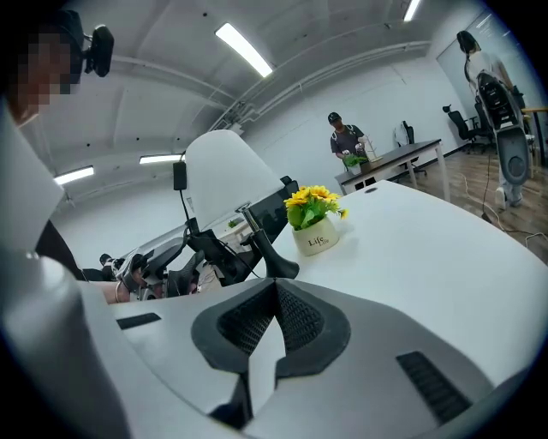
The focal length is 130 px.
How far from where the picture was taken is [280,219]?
4.811ft

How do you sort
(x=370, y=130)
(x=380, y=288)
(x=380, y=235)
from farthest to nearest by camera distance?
(x=370, y=130), (x=380, y=235), (x=380, y=288)

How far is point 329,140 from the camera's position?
2680 mm

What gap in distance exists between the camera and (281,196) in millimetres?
1458

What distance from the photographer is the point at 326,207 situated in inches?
12.89

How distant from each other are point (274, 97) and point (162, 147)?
3138 mm

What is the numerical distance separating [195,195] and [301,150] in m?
3.316

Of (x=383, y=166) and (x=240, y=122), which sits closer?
(x=383, y=166)

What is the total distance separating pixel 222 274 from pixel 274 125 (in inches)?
139.15

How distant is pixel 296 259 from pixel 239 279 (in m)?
1.017

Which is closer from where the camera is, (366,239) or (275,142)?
(366,239)

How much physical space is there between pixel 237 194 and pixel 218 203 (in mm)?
36

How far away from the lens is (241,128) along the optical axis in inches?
128.10

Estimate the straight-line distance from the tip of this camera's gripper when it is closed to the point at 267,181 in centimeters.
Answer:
17.5

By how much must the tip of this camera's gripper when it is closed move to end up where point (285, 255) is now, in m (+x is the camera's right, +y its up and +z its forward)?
(0.040, -0.086, 0.325)

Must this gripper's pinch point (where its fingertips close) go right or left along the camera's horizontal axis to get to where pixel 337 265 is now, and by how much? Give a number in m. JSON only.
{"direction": "right", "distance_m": 0.145}

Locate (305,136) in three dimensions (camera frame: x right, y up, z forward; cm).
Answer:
(71.9, 193.4, 286.4)

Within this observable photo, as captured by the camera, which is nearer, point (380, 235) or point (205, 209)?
point (205, 209)

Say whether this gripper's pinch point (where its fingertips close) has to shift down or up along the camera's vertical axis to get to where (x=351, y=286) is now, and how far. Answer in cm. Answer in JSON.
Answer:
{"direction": "down", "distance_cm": 7.4}

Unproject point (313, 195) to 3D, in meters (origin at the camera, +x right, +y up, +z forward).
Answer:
(0.094, 0.048, 0.312)

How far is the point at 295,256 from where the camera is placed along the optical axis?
391mm

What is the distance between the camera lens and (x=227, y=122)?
2.593m

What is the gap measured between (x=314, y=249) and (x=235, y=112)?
3.719 meters

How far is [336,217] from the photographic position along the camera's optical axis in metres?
0.502

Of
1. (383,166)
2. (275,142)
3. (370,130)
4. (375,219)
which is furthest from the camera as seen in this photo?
(275,142)

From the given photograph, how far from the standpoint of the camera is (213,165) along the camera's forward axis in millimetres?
214

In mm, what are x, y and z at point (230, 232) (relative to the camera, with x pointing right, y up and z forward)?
(-667, -256, 1844)
